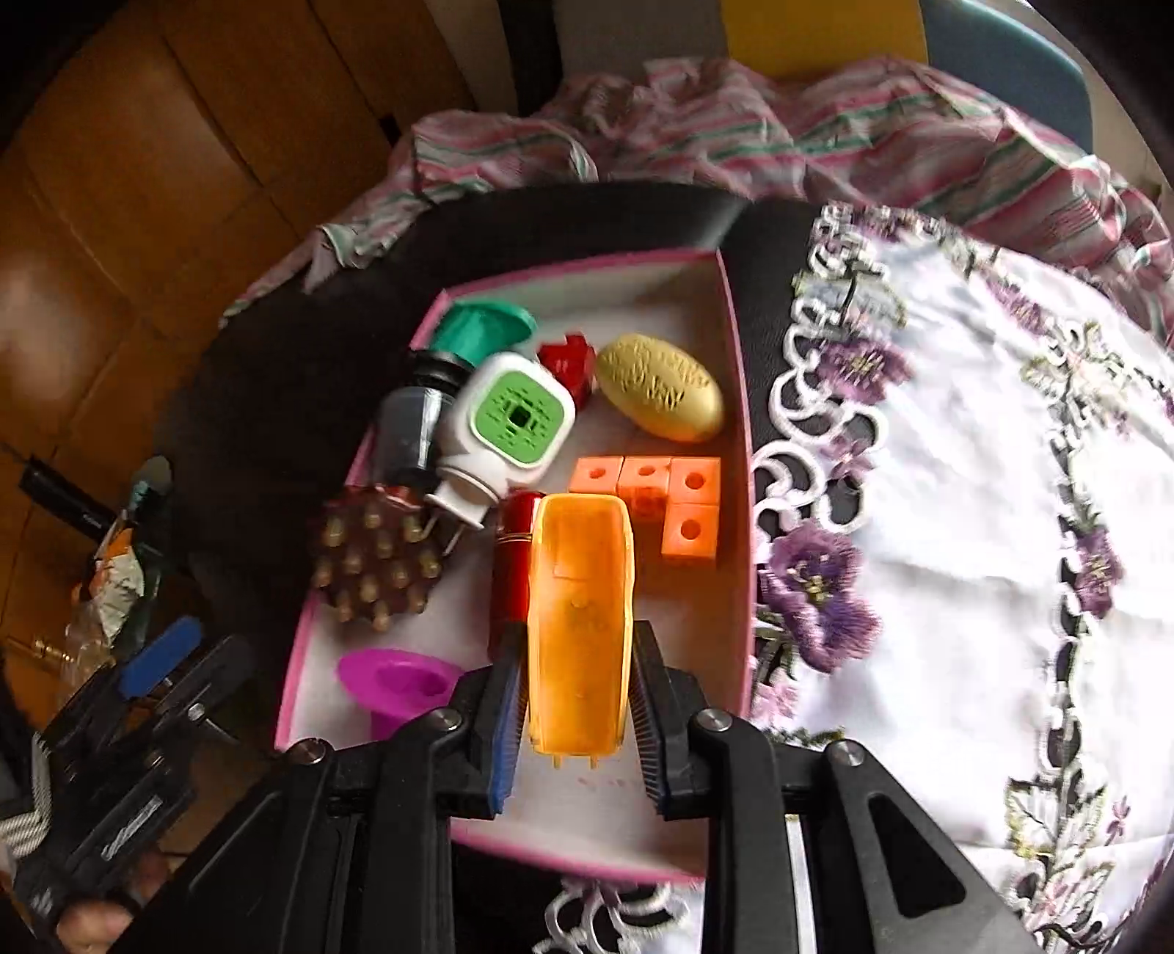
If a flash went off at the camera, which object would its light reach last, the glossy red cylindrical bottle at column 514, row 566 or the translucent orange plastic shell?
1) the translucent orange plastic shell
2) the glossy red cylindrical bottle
2) the glossy red cylindrical bottle
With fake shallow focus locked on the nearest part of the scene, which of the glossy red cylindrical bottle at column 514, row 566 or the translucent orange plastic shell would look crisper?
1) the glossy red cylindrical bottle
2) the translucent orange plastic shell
2) the translucent orange plastic shell
